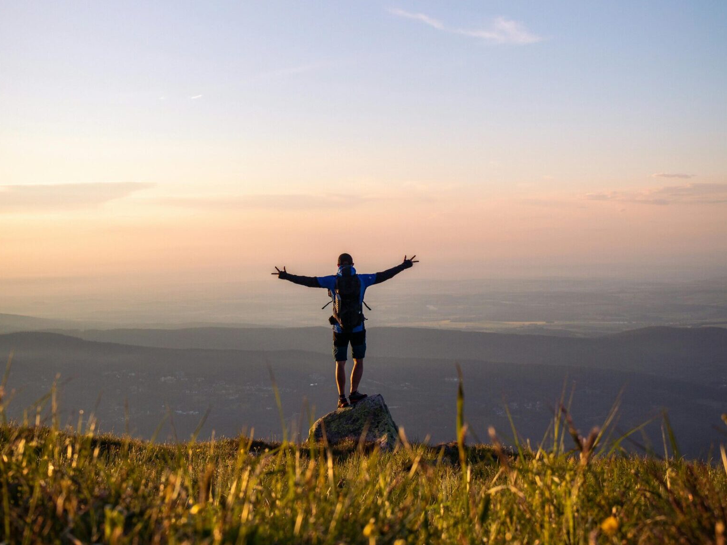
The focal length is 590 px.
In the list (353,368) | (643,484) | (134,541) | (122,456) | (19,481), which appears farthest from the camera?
(353,368)

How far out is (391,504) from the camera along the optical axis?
3.80 m

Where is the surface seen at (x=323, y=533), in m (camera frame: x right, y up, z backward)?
(-0.19, -1.25, -2.81)

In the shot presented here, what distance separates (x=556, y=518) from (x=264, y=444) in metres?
12.3

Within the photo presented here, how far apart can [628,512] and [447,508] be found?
107cm

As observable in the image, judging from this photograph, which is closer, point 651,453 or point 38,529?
point 38,529

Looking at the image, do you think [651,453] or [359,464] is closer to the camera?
[651,453]

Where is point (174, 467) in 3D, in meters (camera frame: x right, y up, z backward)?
(-1.28, -1.32, -3.97)

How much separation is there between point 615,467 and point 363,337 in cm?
918

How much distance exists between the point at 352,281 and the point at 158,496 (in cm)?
1010

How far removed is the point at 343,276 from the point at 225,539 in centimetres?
1083

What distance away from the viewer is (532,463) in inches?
136

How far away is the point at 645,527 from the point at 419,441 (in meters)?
13.5

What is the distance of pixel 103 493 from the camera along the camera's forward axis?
3004mm

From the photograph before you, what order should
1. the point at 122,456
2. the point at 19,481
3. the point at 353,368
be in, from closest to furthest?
the point at 19,481, the point at 122,456, the point at 353,368

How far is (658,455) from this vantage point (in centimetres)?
365

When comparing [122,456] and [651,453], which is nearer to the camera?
[651,453]

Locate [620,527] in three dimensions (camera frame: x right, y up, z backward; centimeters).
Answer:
(134, -133, -306)

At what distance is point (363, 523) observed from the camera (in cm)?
294

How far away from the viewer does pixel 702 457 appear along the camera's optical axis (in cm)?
708

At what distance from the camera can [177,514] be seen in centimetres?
284

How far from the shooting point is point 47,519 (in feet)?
8.85

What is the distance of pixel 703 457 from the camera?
24.0ft
